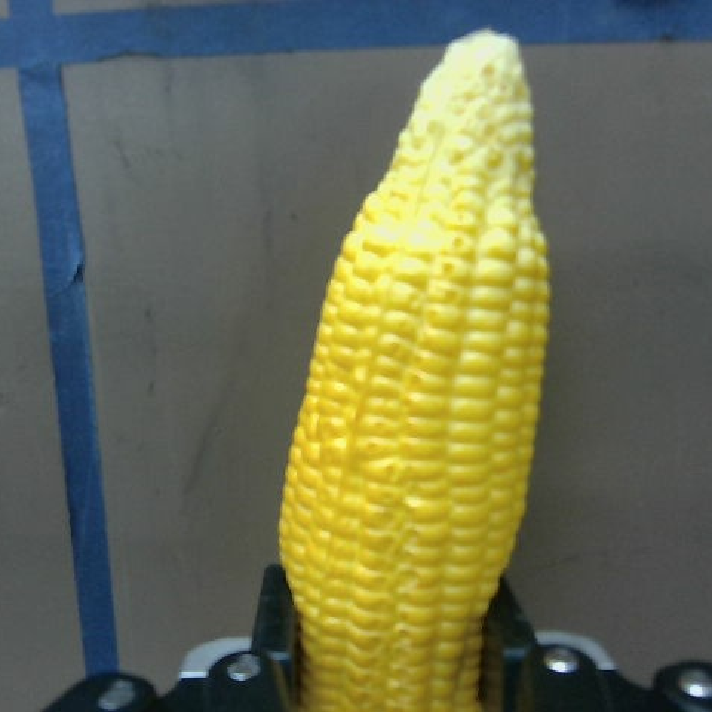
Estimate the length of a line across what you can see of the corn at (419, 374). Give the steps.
Actual span ≈ 4.0 cm
Endpoints: (312, 359), (539, 392)
Span in the image = √((539 − 312)² + (392 − 359)²) = 229 px
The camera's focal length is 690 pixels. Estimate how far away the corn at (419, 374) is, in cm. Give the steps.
Depth = focal length × actual span ÷ span in the image = 690 × 4.0 ÷ 229 = 12.1 cm
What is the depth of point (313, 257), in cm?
15.1
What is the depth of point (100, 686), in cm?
10.5
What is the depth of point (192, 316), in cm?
15.8
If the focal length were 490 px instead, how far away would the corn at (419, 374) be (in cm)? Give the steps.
Depth = focal length × actual span ÷ span in the image = 490 × 4.0 ÷ 229 = 8.6 cm
